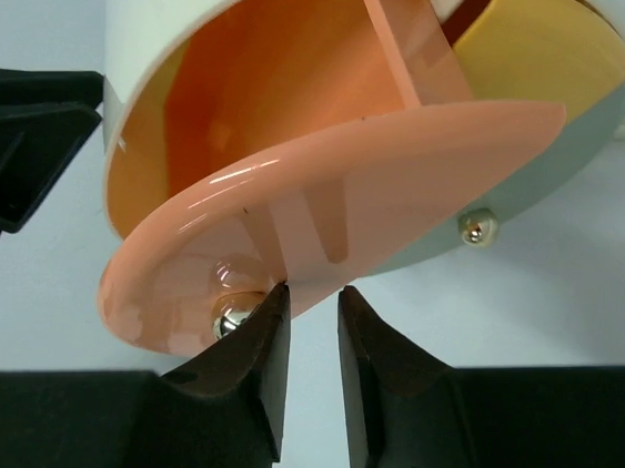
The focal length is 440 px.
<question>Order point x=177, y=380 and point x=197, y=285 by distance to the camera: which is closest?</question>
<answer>point x=177, y=380</answer>
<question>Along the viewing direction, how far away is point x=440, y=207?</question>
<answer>0.120 metres</answer>
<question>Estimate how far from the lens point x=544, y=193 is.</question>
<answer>0.249 metres</answer>
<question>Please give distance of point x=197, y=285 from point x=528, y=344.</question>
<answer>0.239 metres</answer>
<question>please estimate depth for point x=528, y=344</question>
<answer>0.282 metres</answer>
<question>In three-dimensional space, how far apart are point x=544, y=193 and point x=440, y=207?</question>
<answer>0.163 metres</answer>
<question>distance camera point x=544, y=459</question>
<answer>0.031 metres</answer>
